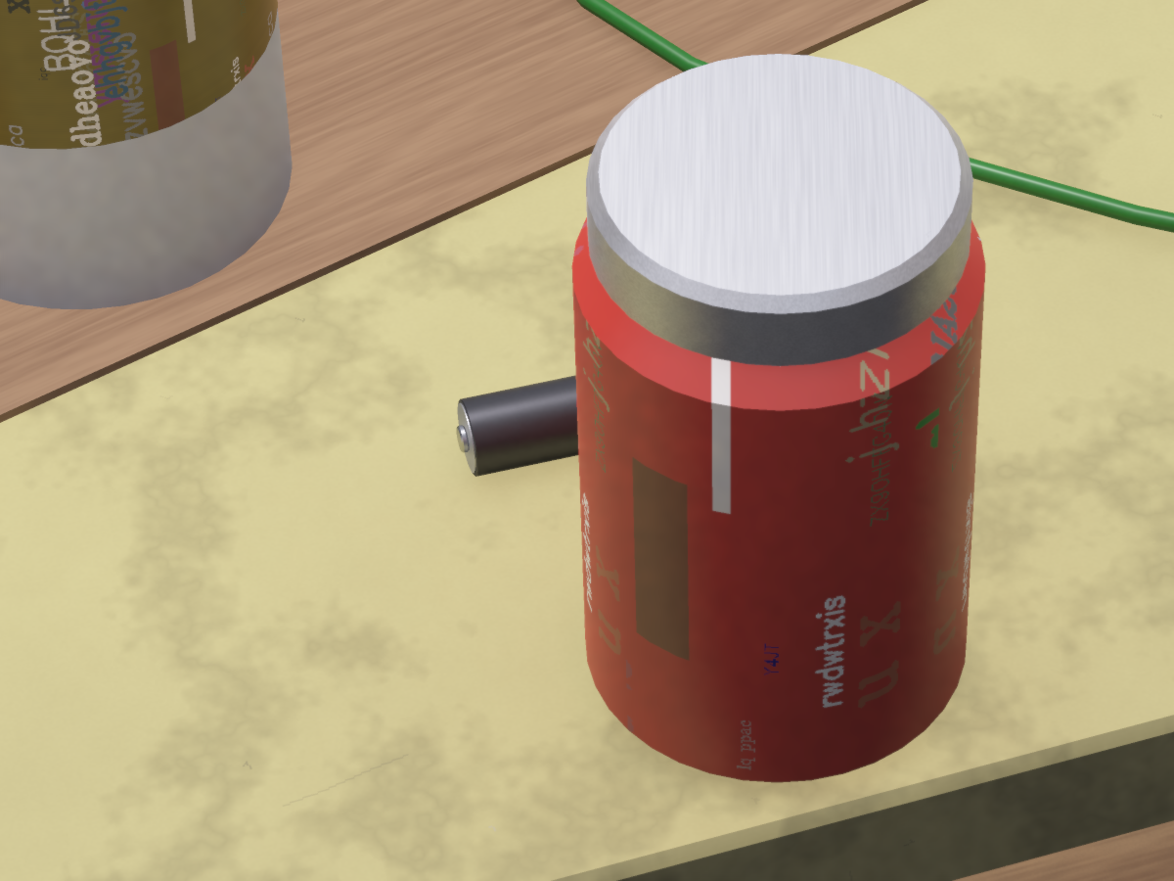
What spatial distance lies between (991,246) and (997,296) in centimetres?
1.4

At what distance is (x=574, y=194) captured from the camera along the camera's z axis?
88.2 cm

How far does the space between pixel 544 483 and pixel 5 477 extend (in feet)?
0.321

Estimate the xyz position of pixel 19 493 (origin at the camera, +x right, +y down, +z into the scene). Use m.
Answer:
(-0.103, 0.010, 0.829)

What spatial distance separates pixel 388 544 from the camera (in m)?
0.817

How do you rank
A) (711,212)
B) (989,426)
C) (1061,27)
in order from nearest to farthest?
(711,212) < (989,426) < (1061,27)

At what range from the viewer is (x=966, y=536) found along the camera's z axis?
758 millimetres

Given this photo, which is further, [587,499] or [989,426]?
[989,426]

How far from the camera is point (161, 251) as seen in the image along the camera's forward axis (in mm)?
854

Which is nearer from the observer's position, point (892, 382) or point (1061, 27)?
point (892, 382)

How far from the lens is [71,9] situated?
2.654ft

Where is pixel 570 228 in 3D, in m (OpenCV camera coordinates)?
(-0.003, -0.040, 0.875)

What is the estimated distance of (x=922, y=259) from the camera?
2.301ft

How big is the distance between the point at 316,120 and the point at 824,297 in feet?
0.732

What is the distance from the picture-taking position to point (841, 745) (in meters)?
0.764

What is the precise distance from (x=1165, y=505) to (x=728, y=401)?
140 millimetres

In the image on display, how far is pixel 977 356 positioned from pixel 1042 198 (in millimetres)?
149

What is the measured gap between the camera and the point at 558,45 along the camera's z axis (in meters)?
0.911

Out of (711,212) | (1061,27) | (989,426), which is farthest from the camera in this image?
(1061,27)

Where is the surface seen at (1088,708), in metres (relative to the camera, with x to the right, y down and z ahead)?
(0.086, 0.046, 0.786)

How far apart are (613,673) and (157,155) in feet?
0.460

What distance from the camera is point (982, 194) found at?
2.885ft
